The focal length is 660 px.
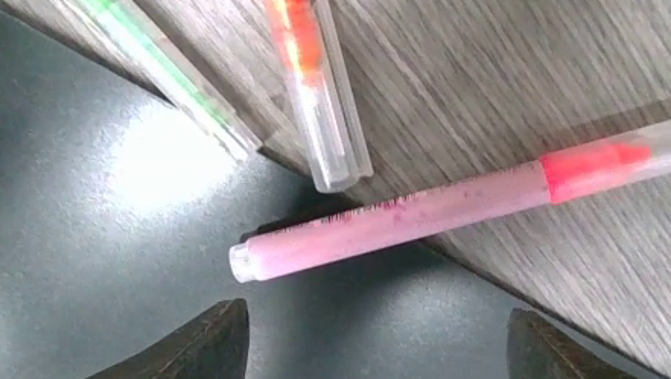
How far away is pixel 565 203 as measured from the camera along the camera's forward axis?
168 mm

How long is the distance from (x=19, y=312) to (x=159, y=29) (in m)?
0.093

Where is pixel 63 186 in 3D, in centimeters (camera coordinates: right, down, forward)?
(-7.1, 0.0, 17.9)

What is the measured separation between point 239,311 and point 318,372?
0.175ft

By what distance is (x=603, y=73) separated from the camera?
0.157 metres

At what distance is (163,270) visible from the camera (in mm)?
184

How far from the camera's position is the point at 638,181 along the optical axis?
6.16 inches

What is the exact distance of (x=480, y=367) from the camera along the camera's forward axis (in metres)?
0.184

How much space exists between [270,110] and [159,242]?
49mm

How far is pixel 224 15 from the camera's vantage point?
0.162m

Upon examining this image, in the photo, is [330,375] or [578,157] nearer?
[578,157]

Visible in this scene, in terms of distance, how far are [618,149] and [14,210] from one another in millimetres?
157

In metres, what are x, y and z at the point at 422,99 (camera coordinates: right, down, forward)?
(0.022, -0.022, 0.163)

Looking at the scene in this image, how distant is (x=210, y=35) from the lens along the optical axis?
0.539 ft

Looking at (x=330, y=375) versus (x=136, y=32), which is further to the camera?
(x=330, y=375)

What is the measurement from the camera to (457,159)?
0.167m

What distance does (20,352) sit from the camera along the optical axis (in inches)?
7.76

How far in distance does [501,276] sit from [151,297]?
0.098m

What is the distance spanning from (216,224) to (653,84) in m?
0.116

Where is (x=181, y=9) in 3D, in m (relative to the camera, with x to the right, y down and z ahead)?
(-0.036, -0.042, 0.163)
